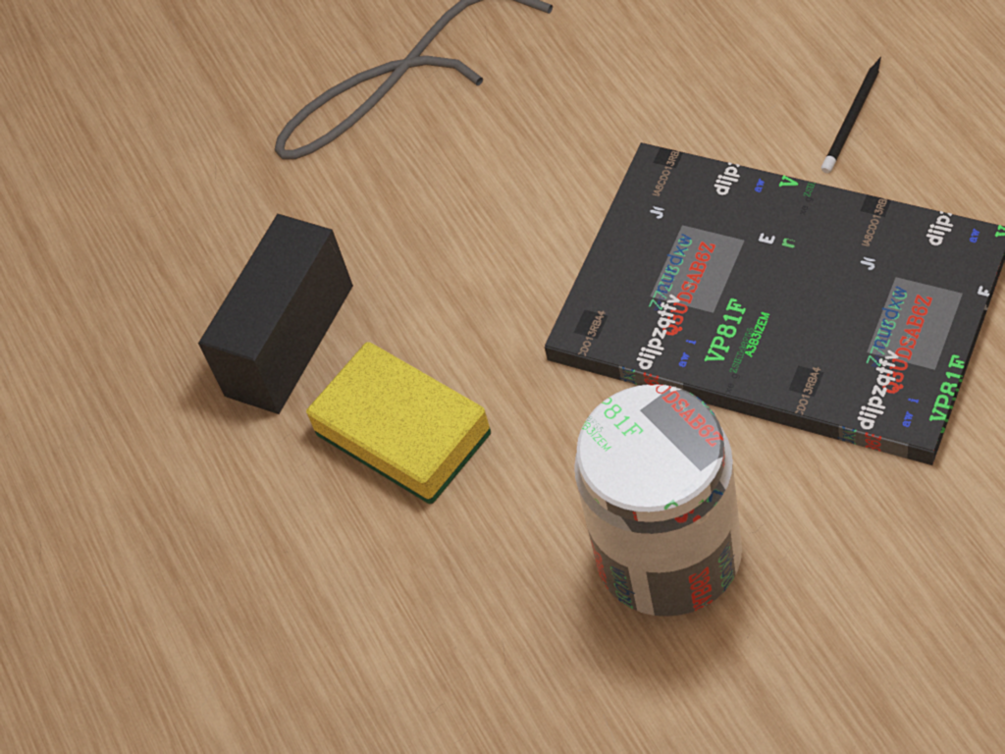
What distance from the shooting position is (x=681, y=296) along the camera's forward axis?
1247mm

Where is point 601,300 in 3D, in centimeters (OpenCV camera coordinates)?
(6.2, -4.8, 125.4)

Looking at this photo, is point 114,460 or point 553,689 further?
point 114,460

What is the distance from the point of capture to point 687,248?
1.266 m

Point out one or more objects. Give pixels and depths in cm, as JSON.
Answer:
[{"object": "block", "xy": [277, 313], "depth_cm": 122.7}, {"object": "book", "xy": [783, 299], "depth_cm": 123.4}]

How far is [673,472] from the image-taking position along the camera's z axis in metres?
1.054

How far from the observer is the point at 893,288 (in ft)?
4.023

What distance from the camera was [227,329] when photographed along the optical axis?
1.226m

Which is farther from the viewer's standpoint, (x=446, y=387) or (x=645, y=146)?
(x=645, y=146)

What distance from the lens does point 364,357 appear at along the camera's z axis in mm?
1242

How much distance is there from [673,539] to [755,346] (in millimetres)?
196

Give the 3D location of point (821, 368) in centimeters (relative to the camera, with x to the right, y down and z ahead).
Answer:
(19.2, -0.5, 120.3)

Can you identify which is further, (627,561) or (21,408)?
(21,408)

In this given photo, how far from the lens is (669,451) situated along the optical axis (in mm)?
1061

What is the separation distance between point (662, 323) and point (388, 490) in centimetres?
19.8

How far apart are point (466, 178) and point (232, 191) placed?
0.163 m

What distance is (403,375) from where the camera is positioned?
123.0 centimetres

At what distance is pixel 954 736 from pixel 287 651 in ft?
1.255
